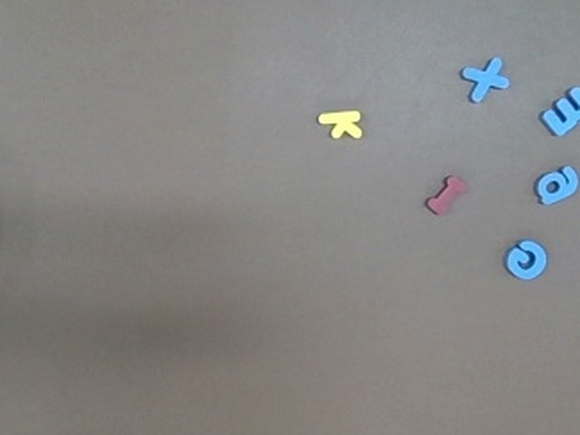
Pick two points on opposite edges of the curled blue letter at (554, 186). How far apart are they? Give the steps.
Actual size ≈ 3.5 cm
Edge pixels: (537, 195), (576, 176)
Size in pixels = √((576 - 537)² + (195 - 176)²) = 43 px
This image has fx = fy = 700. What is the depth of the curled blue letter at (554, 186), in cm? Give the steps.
Depth = focal length · actual size / size in pixels = 700 · 3.5 / 43 = 57.0 cm
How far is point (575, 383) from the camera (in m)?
0.60
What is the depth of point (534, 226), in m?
0.58
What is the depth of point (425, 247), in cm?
58.6
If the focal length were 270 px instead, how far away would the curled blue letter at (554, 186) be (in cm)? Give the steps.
Depth = focal length · actual size / size in pixels = 270 · 3.5 / 43 = 22.0 cm
